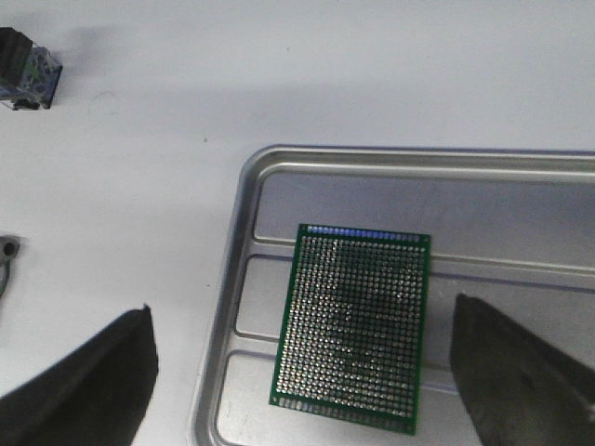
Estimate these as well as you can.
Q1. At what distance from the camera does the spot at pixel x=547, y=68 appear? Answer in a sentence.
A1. The camera is separated from the spot at pixel x=547, y=68 by 20.4 cm.

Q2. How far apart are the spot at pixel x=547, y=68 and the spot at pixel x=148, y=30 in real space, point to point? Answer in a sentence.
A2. The segment joining the spot at pixel x=547, y=68 and the spot at pixel x=148, y=30 has a length of 21.8 cm.

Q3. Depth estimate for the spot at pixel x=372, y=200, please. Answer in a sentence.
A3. The range from the camera to the spot at pixel x=372, y=200 is 20.5 cm.

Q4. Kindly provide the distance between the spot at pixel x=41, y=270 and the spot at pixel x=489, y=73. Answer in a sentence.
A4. The spot at pixel x=489, y=73 lies at a distance from the spot at pixel x=41, y=270 of about 24.4 cm.

